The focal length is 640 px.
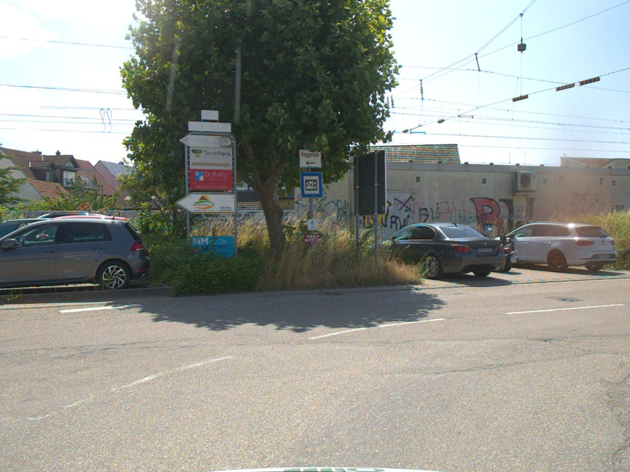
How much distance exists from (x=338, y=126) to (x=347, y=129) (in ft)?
1.41

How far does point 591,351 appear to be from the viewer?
318 inches

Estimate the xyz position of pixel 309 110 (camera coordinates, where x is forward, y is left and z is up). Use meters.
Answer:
(14.10, 0.12, 2.65)

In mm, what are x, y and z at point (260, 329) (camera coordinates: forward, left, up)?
(9460, 820, -1325)

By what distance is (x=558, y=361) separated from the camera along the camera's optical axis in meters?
7.44

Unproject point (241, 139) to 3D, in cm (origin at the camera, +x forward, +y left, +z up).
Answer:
(1638, 189, 239)

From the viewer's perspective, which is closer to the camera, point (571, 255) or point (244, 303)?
point (244, 303)

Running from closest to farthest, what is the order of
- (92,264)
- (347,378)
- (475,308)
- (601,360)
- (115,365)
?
1. (347,378)
2. (115,365)
3. (601,360)
4. (475,308)
5. (92,264)

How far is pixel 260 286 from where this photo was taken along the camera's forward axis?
13771mm

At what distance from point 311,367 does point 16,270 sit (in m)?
7.65

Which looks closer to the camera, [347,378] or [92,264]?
[347,378]

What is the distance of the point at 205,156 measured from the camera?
47.4 ft

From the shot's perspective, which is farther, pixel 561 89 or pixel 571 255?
pixel 561 89

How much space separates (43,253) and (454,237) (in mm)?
9815

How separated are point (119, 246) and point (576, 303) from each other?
358 inches

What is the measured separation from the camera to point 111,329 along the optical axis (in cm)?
933

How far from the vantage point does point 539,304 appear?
1221cm

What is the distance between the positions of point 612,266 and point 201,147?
13566 mm

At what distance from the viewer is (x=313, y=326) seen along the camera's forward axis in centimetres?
961

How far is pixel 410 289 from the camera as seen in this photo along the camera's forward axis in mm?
14629

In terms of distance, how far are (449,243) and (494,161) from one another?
10.1m

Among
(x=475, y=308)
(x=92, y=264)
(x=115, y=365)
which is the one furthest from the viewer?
(x=92, y=264)

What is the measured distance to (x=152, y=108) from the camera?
15619 millimetres
